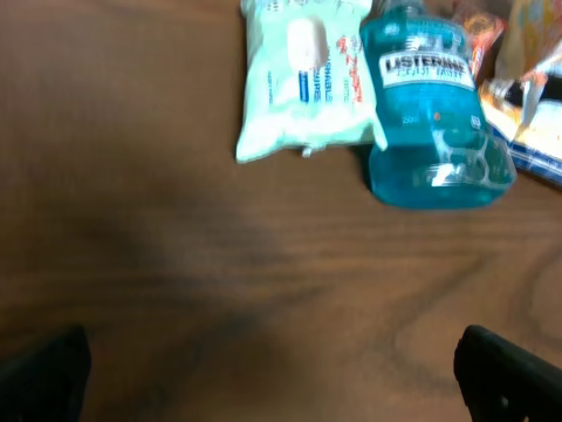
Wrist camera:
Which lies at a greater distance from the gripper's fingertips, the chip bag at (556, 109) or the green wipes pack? The chip bag
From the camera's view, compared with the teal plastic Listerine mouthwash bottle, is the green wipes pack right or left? Left
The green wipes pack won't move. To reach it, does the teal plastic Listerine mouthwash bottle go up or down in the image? Up
